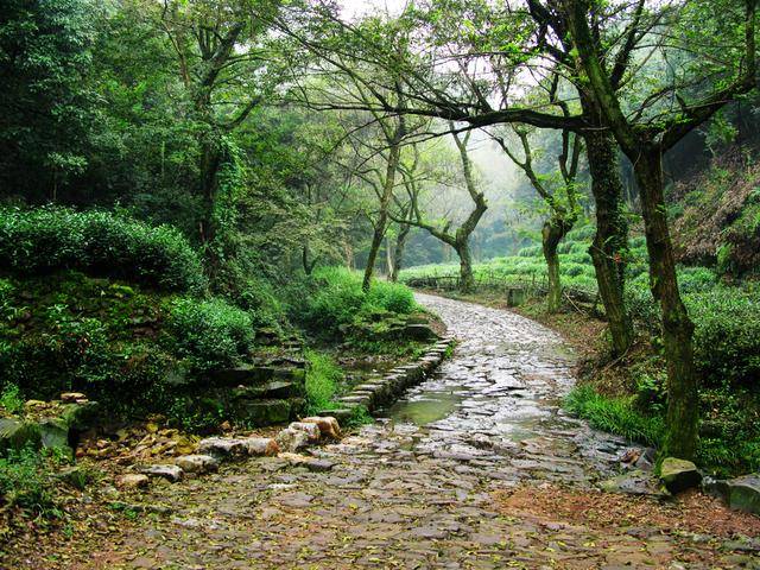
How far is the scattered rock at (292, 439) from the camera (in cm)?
605.9
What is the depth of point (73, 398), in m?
5.508
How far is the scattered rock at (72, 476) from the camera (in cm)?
391.6
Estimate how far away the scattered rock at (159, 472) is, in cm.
460.5
